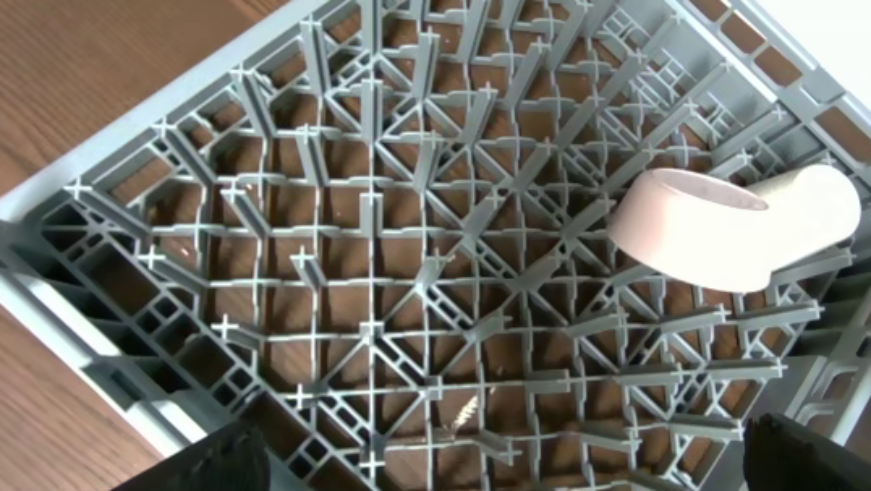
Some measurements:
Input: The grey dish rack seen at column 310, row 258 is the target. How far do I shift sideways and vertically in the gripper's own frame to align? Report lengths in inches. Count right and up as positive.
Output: (-5.0, -3.3)
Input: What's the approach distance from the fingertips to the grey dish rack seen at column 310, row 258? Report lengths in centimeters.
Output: 24.8
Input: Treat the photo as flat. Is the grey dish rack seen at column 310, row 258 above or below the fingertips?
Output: above
